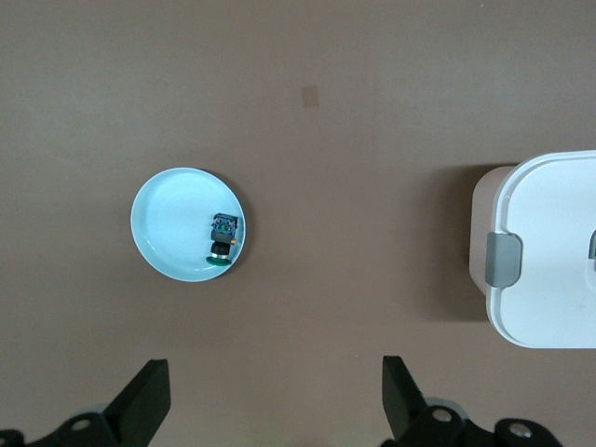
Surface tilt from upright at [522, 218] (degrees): 89
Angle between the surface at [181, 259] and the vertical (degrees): 87
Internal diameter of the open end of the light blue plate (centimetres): 17.2
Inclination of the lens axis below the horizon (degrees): 78
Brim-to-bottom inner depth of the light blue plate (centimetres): 1.5
